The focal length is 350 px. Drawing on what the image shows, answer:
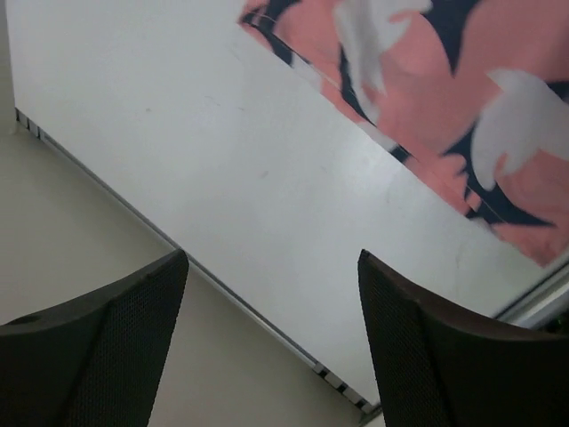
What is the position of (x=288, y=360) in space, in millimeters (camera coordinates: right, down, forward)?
(6, 203, 492)

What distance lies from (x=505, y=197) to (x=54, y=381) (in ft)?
0.926

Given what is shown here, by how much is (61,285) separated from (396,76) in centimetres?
46.1

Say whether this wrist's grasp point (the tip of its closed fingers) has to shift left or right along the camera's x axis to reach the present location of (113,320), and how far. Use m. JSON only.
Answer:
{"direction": "left", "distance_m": 0.036}

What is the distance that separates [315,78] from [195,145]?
162 mm

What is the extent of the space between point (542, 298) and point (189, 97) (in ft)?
1.197

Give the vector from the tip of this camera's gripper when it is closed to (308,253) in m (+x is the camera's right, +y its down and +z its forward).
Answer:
(0.032, 0.022, 0.218)

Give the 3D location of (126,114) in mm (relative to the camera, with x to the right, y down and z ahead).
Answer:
(-193, -125, 424)

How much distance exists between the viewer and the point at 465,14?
0.224 metres

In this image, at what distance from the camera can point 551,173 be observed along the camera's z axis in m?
0.234

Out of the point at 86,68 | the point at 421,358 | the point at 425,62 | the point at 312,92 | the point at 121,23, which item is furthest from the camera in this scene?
the point at 86,68

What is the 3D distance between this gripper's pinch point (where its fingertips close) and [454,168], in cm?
18.5

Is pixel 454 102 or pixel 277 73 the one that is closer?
pixel 454 102

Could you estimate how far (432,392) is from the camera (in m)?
0.073

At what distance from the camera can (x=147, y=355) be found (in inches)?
4.20

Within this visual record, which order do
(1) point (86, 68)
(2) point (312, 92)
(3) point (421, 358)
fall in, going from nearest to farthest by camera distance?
(3) point (421, 358), (2) point (312, 92), (1) point (86, 68)

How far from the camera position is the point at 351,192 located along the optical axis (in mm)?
315

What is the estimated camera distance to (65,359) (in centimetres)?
6.7

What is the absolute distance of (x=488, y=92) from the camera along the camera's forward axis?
0.235 metres

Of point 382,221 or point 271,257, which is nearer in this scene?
point 382,221

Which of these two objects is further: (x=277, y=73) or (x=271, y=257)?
(x=271, y=257)

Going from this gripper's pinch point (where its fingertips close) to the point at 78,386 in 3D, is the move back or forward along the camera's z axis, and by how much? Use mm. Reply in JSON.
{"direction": "back", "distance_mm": 78}

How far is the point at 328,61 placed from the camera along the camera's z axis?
0.280 m

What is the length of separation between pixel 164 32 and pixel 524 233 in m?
0.370

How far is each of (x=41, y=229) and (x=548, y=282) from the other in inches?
23.53

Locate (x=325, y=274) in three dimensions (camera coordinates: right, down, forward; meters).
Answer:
(0.043, 0.060, 0.367)

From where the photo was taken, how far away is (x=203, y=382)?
1.413 ft
